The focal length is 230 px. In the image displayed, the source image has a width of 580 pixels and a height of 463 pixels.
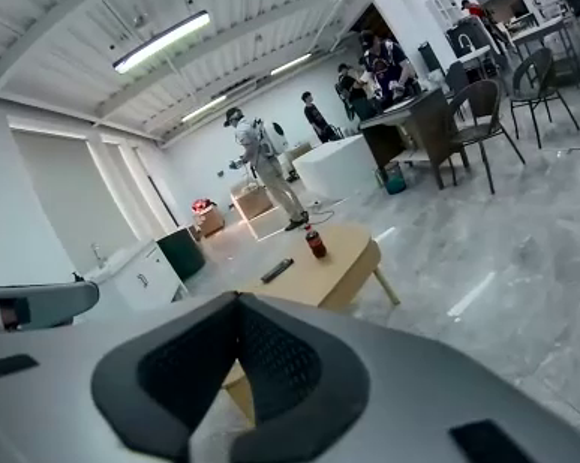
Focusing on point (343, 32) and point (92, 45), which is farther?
point (343, 32)

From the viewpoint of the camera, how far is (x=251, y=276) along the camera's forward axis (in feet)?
7.24

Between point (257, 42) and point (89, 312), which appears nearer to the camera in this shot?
point (89, 312)

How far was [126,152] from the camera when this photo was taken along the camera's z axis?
342.9 cm

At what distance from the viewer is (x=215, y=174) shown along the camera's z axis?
4.81 metres

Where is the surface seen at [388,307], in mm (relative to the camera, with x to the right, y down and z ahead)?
(519, 405, 1192)

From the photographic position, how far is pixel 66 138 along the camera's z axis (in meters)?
1.94

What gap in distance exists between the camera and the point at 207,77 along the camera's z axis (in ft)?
12.09

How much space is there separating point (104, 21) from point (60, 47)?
0.52 m

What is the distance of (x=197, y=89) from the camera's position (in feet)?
12.95

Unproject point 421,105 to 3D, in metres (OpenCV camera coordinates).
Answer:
(1.105, -0.941, 1.575)

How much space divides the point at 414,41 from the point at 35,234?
20.915 feet

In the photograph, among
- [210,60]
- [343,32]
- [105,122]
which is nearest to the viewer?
[105,122]

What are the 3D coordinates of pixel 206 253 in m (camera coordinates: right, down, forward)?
(-1.337, 0.396, 3.536)

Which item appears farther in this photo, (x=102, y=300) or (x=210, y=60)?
(x=210, y=60)

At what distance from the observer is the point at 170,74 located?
8.084ft

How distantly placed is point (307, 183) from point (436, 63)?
3.42 metres

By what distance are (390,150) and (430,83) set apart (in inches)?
91.29

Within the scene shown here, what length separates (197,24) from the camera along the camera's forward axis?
160.9 centimetres

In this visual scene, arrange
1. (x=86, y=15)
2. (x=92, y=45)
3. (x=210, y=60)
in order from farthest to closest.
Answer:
(x=210, y=60)
(x=92, y=45)
(x=86, y=15)

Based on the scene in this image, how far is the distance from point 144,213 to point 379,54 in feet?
13.87

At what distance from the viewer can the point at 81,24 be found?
3.082 feet

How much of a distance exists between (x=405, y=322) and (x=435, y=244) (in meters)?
0.59
